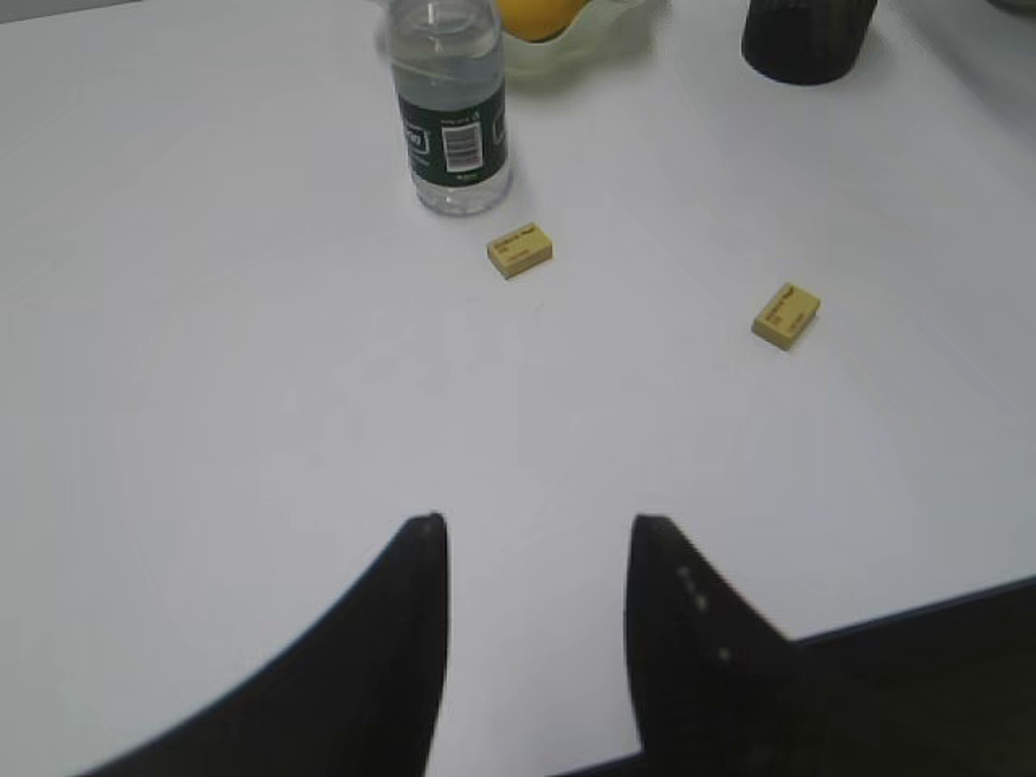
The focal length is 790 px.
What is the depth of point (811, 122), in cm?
51.5
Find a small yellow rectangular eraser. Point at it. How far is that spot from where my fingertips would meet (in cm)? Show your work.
Where the fingertips would meet: pixel (534, 572), depth: about 12.0 cm
Small yellow rectangular eraser: pixel (785, 316), depth: about 41.1 cm
Forward = object depth - fingertip depth = 41.1 - 12.0 = 29.1 cm
Right of the fingertips: about 13.5 cm
Down from the fingertips: about -5.6 cm
Total distance = sqrt(forward^2 + right^2 + down^2) = sqrt(29.1^2 + 13.5^2 + (-5.6)^2) = 32.6 cm
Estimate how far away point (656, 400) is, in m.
0.40
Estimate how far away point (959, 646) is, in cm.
33.6
